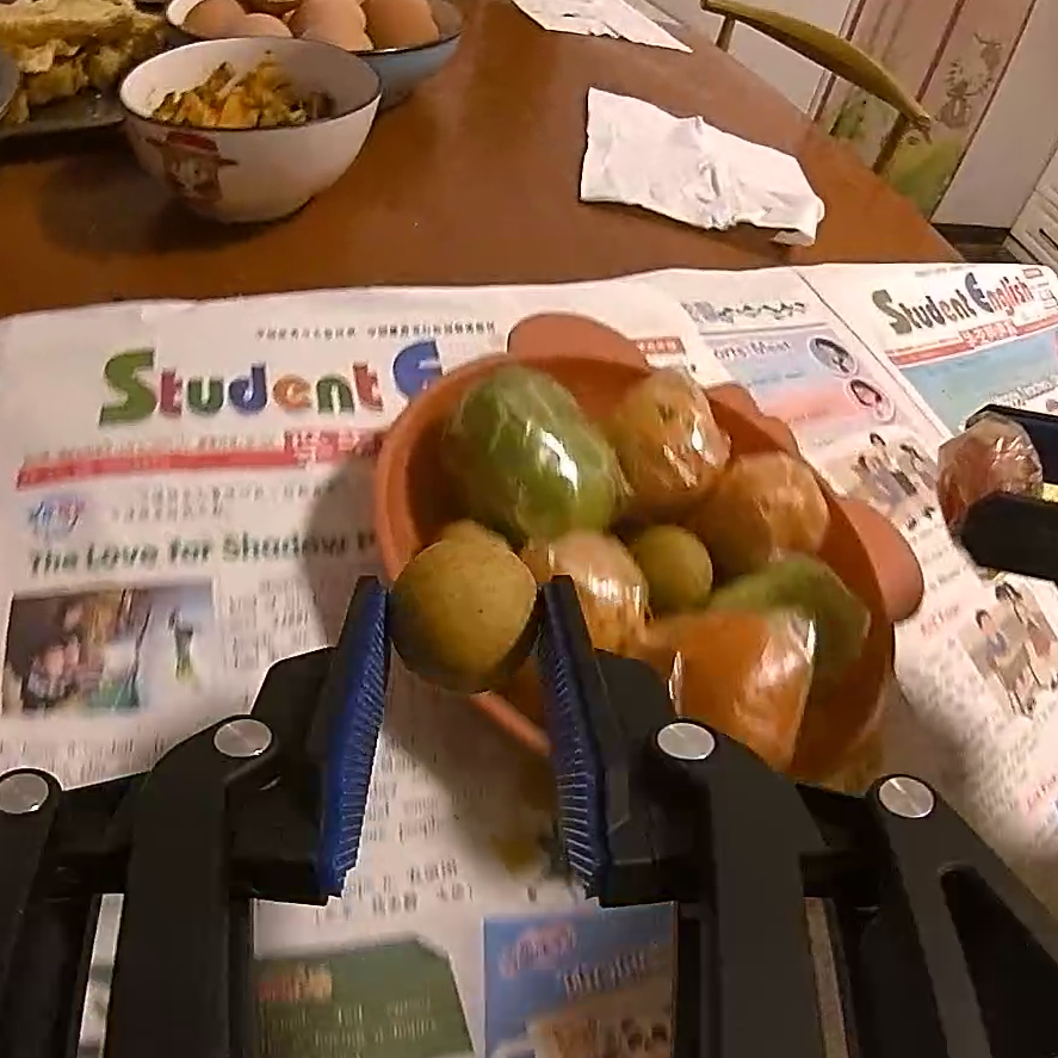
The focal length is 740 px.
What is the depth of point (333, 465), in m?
0.217
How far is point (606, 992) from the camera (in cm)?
12.8
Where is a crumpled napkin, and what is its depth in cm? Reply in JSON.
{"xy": [700, 167], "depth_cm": 41.2}
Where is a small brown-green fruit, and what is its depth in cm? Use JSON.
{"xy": [462, 629], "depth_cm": 11.1}
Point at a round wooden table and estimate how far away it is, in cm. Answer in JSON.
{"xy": [486, 143], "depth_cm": 39.3}
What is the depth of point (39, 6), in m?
0.351
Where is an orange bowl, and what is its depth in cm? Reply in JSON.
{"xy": [879, 555], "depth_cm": 19.7}
